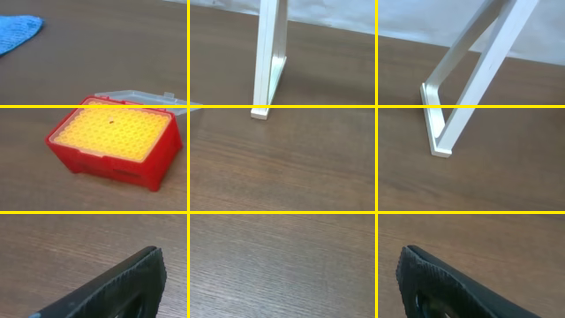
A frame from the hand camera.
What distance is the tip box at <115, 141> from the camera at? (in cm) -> Close to 33.7 cm.
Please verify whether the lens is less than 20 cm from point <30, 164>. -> No.
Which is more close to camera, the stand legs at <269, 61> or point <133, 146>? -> Pretty sure it's point <133, 146>.
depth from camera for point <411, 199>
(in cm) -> Around 38.9 cm.
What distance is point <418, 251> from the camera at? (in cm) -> Roughly 8.8 cm from the viewpoint.
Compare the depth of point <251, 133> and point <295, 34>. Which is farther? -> Point <295, 34> lies farther out.
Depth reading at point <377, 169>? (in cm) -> I'd estimate 41.7 cm.
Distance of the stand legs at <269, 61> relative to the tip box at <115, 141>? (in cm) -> Just about 22.1 cm.
